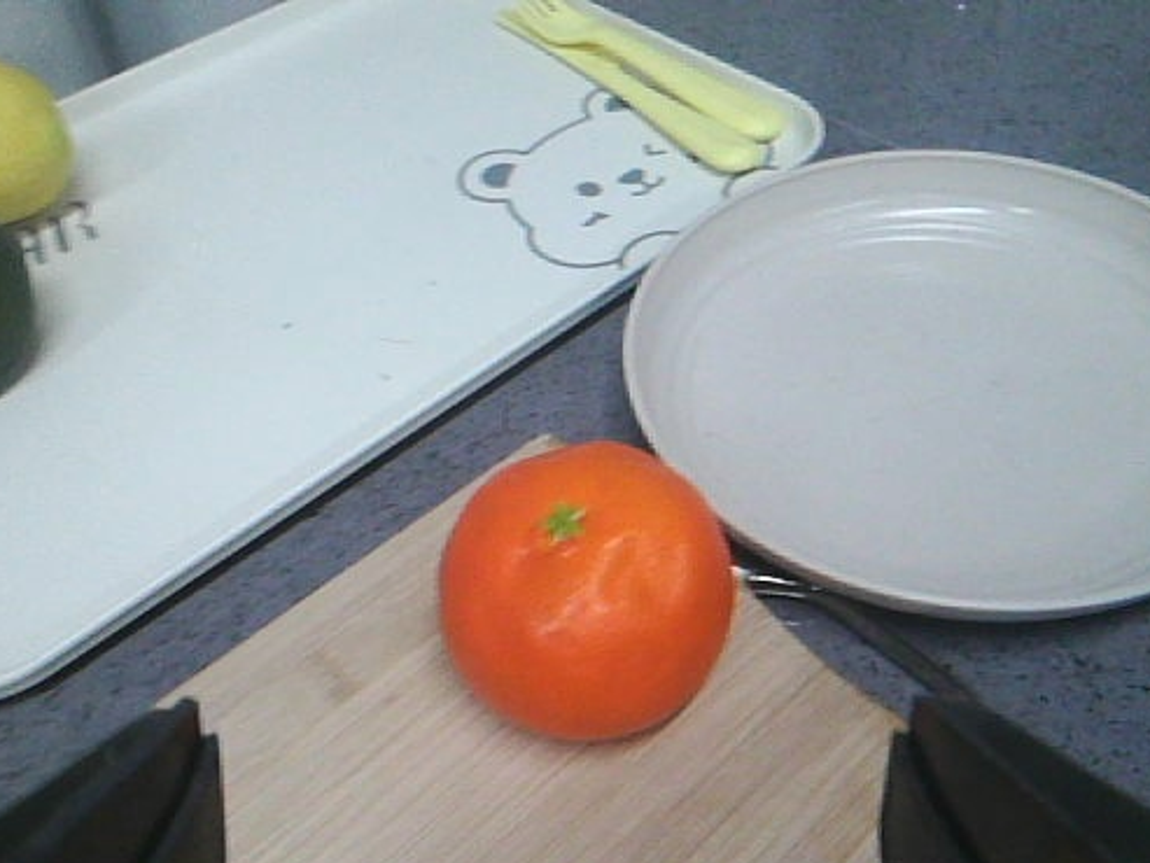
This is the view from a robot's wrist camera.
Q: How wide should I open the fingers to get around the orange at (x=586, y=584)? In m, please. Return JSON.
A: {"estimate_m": 0.067}
